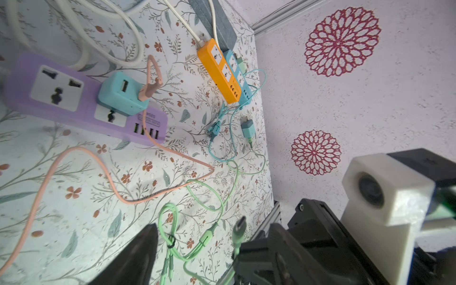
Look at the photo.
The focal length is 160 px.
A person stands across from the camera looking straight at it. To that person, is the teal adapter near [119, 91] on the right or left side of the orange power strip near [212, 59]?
Right
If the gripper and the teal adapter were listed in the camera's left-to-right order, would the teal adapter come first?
Yes
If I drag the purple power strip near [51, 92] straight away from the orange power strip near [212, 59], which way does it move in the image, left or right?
Left
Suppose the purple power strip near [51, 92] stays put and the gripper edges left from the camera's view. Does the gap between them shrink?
Yes
